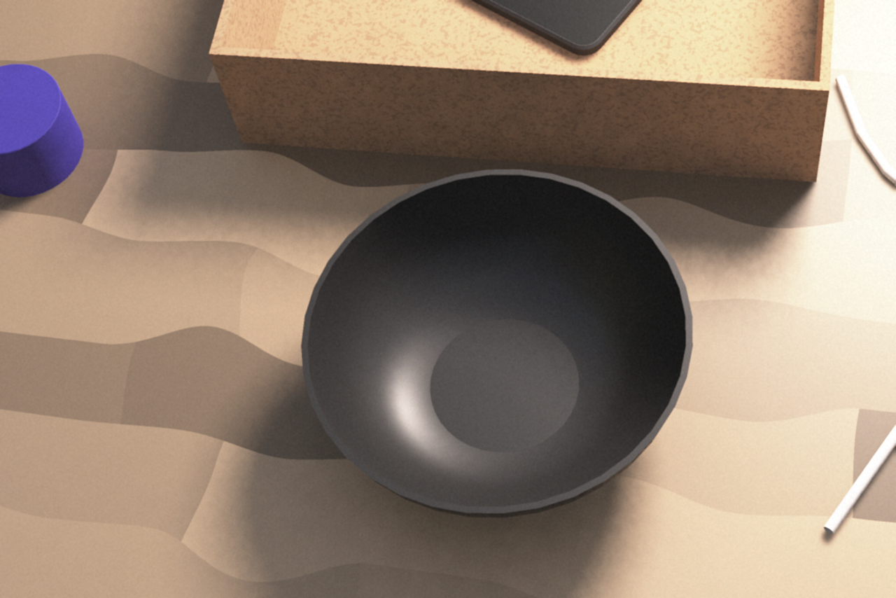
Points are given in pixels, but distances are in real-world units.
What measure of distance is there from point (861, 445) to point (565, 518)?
0.139 m

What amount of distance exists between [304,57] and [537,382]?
195 mm

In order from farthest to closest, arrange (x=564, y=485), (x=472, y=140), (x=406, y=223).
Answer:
(x=472, y=140), (x=406, y=223), (x=564, y=485)

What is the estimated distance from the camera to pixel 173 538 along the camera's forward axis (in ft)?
2.515

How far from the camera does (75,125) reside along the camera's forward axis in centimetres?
87.9

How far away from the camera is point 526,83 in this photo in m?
0.794

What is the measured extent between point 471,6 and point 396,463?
28.3 cm

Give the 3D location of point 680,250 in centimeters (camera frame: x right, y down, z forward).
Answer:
(11.5, -2.4, 81.5)

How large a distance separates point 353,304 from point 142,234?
140 millimetres

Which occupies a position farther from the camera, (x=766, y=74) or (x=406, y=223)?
(x=766, y=74)

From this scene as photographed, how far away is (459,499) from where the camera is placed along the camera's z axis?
73.5 cm

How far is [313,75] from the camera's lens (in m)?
0.816

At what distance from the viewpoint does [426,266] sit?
31.55 inches

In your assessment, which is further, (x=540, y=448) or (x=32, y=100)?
(x=32, y=100)

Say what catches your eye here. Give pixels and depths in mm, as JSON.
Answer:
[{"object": "bowl", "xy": [497, 342], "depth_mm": 795}]

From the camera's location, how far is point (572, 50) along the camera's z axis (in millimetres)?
876

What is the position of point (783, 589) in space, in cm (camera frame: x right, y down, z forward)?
(14.7, 12.7, 72.2)

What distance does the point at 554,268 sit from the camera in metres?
0.799
